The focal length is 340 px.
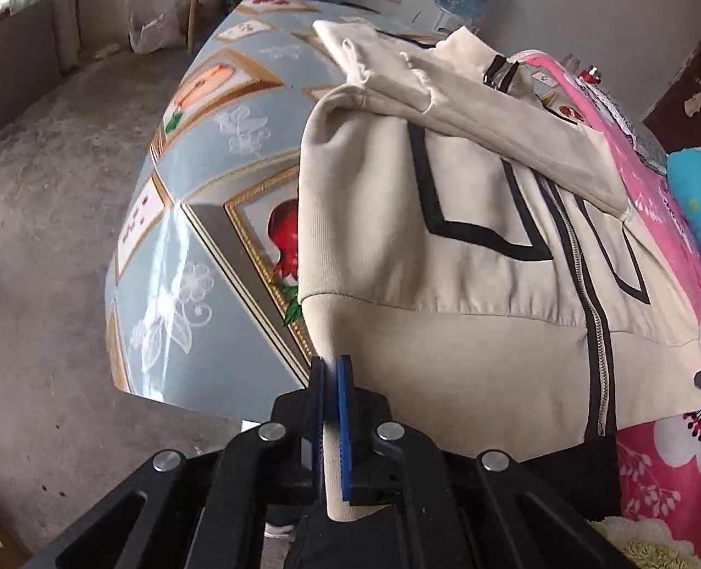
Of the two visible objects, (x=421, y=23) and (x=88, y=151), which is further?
(x=421, y=23)

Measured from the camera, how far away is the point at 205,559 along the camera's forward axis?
3.9 centimetres

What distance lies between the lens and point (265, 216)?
0.183 meters

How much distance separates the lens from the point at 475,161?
0.264 meters

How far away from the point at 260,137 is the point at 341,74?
0.147 metres

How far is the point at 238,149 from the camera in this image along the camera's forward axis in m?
0.202

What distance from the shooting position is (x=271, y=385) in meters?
0.145

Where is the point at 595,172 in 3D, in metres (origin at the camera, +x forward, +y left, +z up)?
(0.368, -0.350, 0.157)

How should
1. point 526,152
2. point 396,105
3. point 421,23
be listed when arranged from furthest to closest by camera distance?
point 421,23, point 526,152, point 396,105

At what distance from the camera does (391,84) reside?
25.2 centimetres

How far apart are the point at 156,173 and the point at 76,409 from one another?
534 millimetres

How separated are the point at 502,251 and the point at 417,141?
0.363ft

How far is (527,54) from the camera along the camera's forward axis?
2.309ft

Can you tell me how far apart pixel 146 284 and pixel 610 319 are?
0.350m

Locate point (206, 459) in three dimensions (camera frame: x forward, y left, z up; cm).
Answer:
(7.0, 3.5, -4.3)

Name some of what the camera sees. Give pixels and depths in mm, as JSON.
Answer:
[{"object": "patterned worktop", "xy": [197, 221], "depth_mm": 172}, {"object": "cream zip jacket", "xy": [466, 243], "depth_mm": 206}]

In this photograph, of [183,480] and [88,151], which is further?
[88,151]

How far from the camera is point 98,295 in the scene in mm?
547
